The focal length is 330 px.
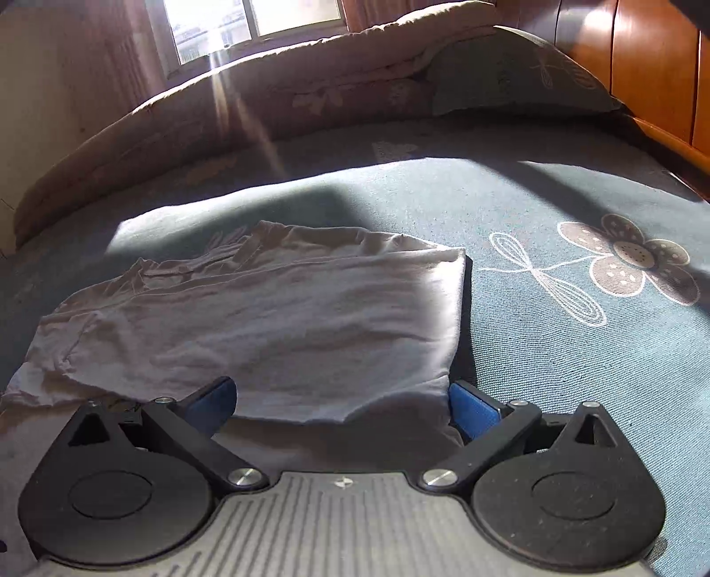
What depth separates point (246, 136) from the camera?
0.688 meters

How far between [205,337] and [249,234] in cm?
15.0

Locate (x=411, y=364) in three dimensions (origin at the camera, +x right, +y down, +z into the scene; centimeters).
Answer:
(3.9, 3.4, 18.2)

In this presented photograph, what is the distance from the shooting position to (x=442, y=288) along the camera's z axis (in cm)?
22.8

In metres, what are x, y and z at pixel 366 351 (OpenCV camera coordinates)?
(0.014, 0.028, 0.193)

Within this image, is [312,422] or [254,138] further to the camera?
[254,138]

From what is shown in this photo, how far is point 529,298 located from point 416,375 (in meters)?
0.107

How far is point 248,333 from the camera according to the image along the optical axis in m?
0.225

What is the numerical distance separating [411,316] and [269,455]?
0.121m

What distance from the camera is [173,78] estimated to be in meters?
1.780

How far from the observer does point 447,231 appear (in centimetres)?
28.4

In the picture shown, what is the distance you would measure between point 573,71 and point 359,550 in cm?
81.2

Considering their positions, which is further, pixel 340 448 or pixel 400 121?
pixel 400 121

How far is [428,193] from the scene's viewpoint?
1.127 feet

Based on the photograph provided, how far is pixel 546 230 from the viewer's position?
26.4cm

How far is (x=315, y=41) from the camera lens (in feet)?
1.923

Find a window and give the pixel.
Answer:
[249, 22]

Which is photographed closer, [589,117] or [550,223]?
[550,223]
